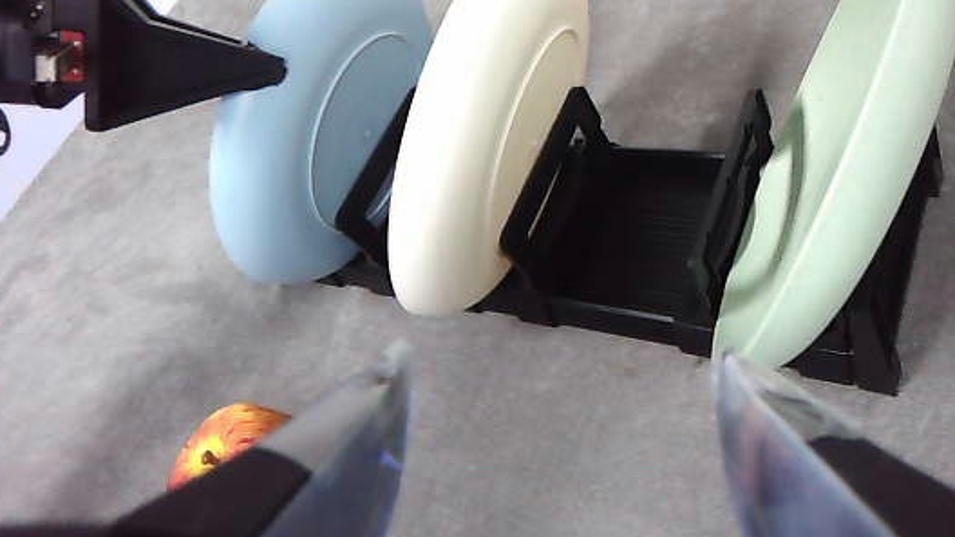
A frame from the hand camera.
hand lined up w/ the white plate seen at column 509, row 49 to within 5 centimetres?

yes

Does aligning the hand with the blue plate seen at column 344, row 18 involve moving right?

no

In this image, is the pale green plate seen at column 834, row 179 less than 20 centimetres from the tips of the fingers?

yes

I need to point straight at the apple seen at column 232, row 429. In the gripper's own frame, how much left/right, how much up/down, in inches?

left 7.2, then down 7.9

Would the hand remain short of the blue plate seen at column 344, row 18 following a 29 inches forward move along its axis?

no

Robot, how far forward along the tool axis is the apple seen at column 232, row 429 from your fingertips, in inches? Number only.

10.3

